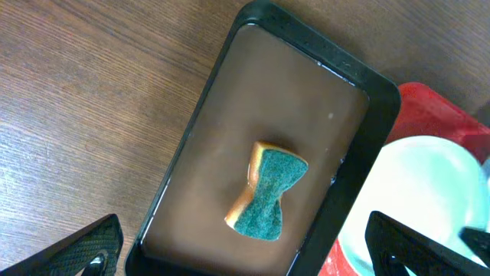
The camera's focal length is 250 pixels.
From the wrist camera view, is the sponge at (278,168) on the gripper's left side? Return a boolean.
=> false
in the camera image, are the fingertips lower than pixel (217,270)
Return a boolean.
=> false
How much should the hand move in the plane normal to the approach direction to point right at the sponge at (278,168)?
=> 30mm right; 58mm down
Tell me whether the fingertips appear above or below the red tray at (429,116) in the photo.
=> below
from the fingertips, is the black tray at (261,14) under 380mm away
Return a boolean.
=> true
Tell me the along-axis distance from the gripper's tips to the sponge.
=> 130mm
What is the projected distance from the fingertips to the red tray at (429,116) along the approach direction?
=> 223mm
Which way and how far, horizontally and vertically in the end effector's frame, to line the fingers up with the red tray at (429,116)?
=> 233mm right; 40mm down
